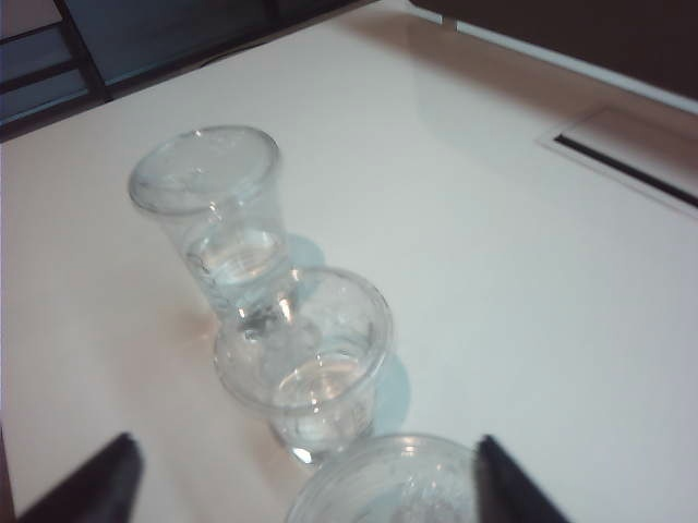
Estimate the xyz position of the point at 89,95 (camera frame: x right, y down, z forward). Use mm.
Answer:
(-1386, -862, 2605)

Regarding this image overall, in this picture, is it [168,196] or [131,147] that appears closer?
[168,196]

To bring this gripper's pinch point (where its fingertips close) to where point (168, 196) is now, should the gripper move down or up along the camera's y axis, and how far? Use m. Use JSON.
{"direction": "up", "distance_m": 0.075}

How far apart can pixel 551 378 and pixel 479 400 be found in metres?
0.053

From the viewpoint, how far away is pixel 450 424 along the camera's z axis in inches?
13.00

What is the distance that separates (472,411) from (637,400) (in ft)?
0.348

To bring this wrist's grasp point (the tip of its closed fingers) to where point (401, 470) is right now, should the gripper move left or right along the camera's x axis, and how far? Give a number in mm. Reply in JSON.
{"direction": "right", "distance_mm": 27}

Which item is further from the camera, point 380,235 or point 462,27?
point 462,27

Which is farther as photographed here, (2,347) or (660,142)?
(660,142)

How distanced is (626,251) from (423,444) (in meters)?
0.309

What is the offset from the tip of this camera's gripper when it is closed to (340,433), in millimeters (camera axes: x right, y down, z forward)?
(1, 60, 182)

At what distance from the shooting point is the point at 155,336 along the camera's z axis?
0.416 metres

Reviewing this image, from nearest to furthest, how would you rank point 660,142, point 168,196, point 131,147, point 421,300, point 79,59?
1. point 168,196
2. point 421,300
3. point 660,142
4. point 131,147
5. point 79,59

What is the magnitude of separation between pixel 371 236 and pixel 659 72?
37.9cm

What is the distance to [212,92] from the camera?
74.0 cm

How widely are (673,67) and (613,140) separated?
0.350ft

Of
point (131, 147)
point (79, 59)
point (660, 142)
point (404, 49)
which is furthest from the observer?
point (79, 59)

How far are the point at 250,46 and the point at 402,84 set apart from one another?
255.4 cm

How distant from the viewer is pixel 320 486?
0.192m

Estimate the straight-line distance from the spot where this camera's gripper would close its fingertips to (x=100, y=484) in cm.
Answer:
3.6

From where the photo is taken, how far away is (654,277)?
39.4cm

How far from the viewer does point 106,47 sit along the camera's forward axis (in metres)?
2.547

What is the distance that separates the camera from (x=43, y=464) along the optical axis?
34.5cm

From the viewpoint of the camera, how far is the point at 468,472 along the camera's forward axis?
0.183m

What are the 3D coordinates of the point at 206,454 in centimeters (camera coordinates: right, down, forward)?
(-10.0, 13.2, 33.6)

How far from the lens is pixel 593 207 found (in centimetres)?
46.0

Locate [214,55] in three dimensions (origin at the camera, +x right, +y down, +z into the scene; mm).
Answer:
(-811, -1181, 2869)
